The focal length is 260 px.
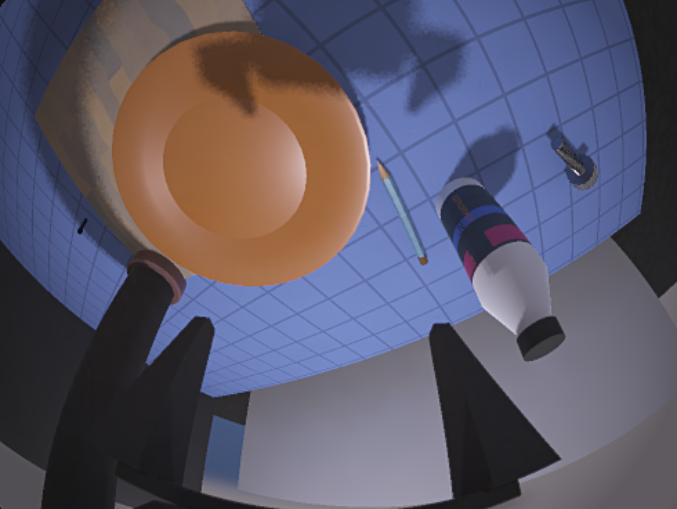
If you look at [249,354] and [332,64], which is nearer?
[332,64]

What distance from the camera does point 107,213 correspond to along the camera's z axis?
0.237 metres

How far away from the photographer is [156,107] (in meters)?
0.159

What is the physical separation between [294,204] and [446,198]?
13.8cm

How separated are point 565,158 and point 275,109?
0.265 meters

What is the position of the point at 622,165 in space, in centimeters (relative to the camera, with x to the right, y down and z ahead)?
(36.7, -11.7, 18.2)

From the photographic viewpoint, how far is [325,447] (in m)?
0.507

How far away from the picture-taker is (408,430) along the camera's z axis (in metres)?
0.430

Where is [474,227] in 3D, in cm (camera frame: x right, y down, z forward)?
(10.0, -2.0, 17.6)

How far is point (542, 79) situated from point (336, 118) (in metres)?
0.194

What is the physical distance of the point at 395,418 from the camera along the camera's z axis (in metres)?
0.466

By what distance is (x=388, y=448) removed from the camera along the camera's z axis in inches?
16.74

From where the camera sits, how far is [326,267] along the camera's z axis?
0.297 m

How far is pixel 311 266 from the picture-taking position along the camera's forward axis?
262 mm

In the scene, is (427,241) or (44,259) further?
(44,259)

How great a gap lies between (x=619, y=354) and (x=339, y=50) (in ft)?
1.925

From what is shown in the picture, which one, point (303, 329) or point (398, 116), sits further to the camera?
point (303, 329)
